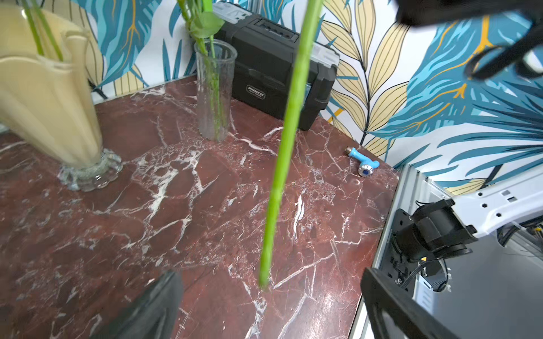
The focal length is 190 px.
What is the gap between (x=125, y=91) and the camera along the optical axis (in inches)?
20.99

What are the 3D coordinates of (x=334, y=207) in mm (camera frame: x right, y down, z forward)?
(156, 90, 472)

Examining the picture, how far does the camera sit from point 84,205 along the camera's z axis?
330 millimetres

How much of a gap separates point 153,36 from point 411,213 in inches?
32.93

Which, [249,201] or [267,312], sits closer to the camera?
[267,312]

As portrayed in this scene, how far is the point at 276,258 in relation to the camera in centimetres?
36.5

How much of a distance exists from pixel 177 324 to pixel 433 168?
78.3 cm

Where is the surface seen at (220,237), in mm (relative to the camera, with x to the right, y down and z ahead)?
(-96, 122, 360)

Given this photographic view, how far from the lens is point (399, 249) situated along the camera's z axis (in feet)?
1.40

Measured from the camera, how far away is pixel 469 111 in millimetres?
502

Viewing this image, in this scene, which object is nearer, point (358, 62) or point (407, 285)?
point (407, 285)

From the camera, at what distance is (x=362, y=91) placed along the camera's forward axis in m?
0.63

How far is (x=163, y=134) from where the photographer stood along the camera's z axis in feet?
1.52

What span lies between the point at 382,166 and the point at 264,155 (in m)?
0.40

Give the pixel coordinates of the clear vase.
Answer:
(214, 91)

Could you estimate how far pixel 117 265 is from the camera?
0.30 metres

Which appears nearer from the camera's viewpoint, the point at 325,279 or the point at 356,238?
the point at 325,279

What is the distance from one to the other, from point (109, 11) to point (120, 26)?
3.1 cm
